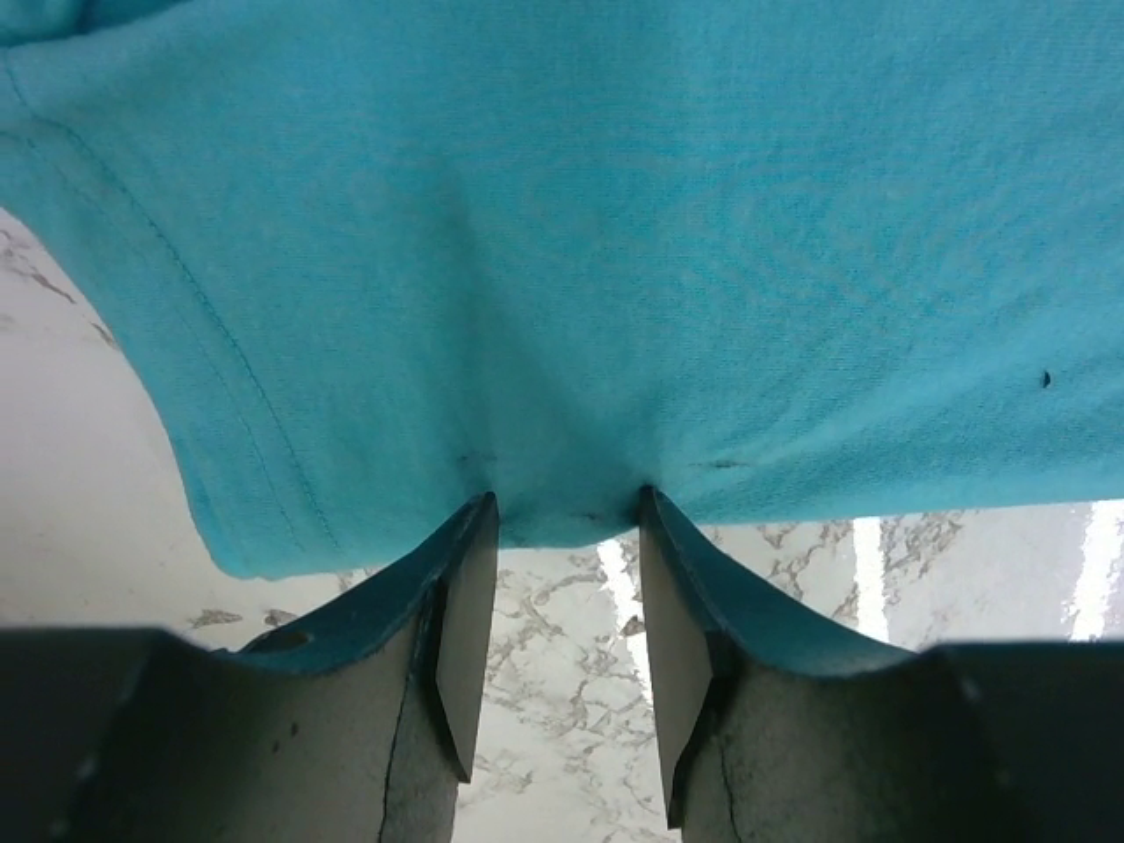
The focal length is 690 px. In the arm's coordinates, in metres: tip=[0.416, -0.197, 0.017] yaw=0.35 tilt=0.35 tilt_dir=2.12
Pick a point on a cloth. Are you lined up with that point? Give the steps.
Cloth: at (763, 259)
Spot straight below the gripper: (565, 500)
Error right in the image ≈ 0.035 m
Error up in the image ≈ 0.055 m
Image right, in the arm's axes = (cos(yaw), sin(yaw)) = (cos(0.35), sin(0.35)) = (0.939, 0.343)
Image up, in the arm's axes = (-sin(yaw), cos(yaw)) = (-0.343, 0.939)
Move = error right × image right + error up × image up = 0.035 × (0.939, 0.343) + 0.055 × (-0.343, 0.939) = (0.014, 0.064) m
Target = tip + move = (0.416, -0.197) + (0.014, 0.064) = (0.430, -0.133) m
Length of the move = √(0.014² + 0.064²) = 0.066 m
Lined up (within 0.02 m)? 0.066 ≥ 0.02, so no
